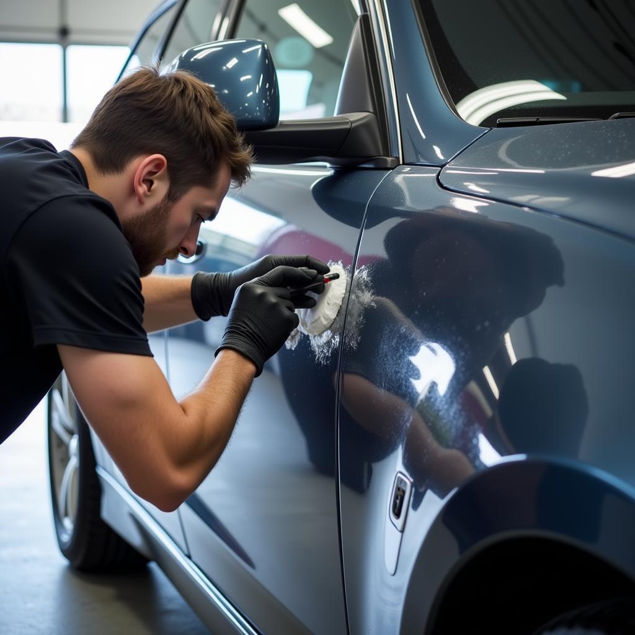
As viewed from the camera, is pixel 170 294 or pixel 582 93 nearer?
pixel 582 93

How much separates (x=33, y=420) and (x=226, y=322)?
348cm

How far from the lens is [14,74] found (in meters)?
12.6

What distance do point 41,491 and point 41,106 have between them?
10460 millimetres

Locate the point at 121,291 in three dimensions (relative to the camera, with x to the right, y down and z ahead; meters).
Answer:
(-0.26, -0.03, 1.13)

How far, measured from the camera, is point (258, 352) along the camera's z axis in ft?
4.16

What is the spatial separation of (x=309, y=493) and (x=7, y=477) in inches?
104

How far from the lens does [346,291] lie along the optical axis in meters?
1.14

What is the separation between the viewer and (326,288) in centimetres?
121

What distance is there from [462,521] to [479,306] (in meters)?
0.22

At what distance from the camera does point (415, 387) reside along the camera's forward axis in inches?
37.1

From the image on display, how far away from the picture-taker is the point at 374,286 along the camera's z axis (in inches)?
42.2

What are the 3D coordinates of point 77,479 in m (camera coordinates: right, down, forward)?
(-0.68, 0.46, 2.44)

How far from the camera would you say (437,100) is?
1.23m

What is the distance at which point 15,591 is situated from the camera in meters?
2.44

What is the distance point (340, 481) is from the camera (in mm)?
1096

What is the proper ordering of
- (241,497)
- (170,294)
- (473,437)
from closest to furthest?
(473,437), (241,497), (170,294)

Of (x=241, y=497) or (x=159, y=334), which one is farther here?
(x=159, y=334)

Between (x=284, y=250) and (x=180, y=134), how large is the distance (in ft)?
0.82

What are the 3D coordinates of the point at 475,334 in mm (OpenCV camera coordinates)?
(161, 17, 870)

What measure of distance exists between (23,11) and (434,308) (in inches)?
512

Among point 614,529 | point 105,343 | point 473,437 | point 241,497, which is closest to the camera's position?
point 614,529

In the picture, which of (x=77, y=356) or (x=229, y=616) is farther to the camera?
(x=229, y=616)
